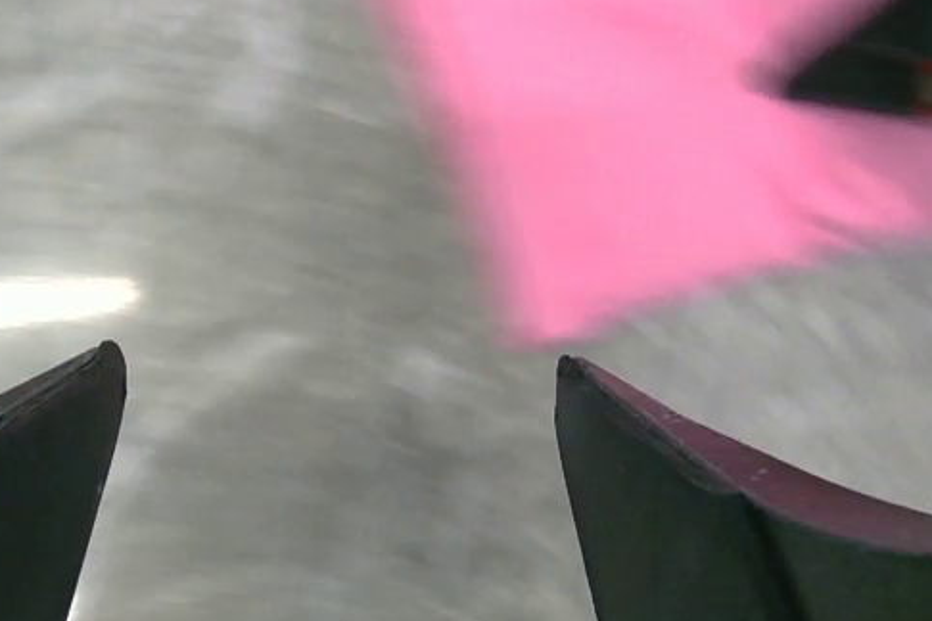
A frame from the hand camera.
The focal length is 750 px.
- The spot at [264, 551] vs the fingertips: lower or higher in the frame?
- The spot at [264, 551] is lower in the frame.
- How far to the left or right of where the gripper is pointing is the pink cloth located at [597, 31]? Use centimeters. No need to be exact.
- For the pink cloth: 12 cm to the right.
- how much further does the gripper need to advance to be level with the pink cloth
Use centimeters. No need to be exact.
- The pink cloth is 26 cm ahead.
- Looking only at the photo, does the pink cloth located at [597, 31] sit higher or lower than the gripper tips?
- In the photo, the pink cloth located at [597, 31] appears higher than the gripper tips.
